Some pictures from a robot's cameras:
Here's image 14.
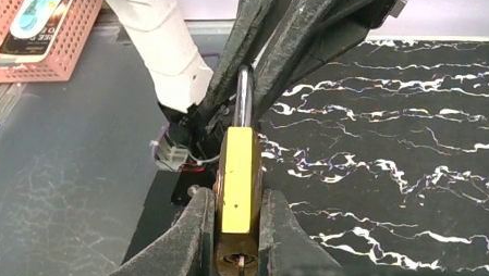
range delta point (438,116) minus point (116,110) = -19.1 centimeters
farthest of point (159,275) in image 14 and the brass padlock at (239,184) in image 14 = the brass padlock at (239,184) in image 14
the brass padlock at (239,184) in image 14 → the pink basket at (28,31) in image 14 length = 99.2 centimeters
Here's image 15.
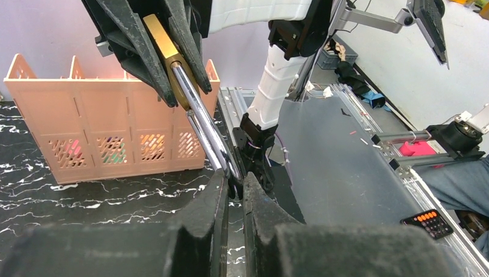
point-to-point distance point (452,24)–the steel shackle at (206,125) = 261.5 centimeters
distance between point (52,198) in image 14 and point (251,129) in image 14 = 71.4 centimeters
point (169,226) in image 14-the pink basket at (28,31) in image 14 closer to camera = point (169,226) in image 14
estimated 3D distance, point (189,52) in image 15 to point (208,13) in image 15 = 17.7 centimeters
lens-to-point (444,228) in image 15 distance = 72.4 centimeters
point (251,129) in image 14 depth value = 13.1 centimeters
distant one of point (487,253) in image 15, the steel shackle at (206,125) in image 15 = point (487,253) in image 15
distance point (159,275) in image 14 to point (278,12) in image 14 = 9.9 centimeters
